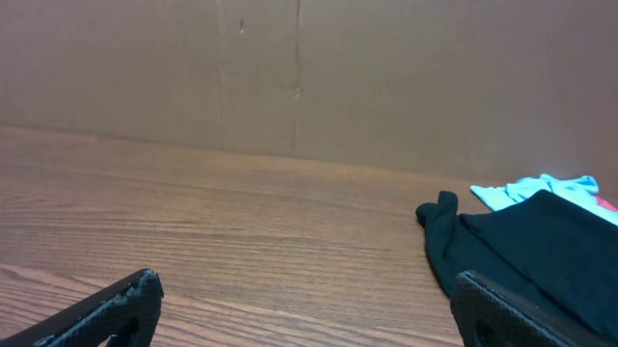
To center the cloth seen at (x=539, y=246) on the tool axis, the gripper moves 29.7 centimeters to the right and 18.1 centimeters down.
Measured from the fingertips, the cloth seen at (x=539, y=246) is 43.0 centimeters away.
